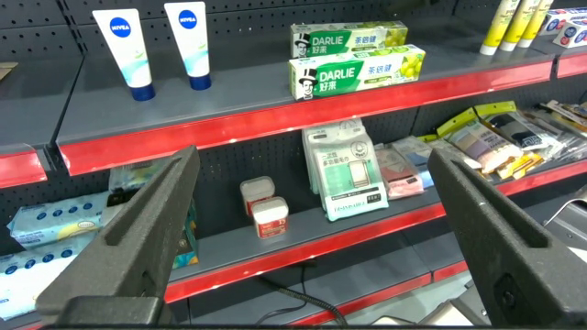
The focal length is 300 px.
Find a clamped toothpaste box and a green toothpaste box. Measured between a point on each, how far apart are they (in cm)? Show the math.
Clamped toothpaste box: at (571, 38), depth ≈ 62.0 cm
Green toothpaste box: at (333, 74), depth ≈ 45.6 cm
Offset in the image plane ≈ 53.3 cm
Depth offset = 62.0 − 45.6 = 16.4 cm
Distance = √(offset in the image plane² + depth offset²) = √(53.3² + 16.4²) = 55.8 cm
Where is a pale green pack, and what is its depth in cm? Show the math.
Position in the image: (353, 195)
Opposite edges: (338, 134), (358, 213)
Apparent size = √((358 − 338)² + (213 − 134)²) = 81 px
Actual size ≈ 22.2 cm
Distance from the camera = focal length × actual size / apparent size = 300 × 22.2 / 81 = 82.2 cm
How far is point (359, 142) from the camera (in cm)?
84.4
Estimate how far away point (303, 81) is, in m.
0.447
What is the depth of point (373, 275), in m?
1.126
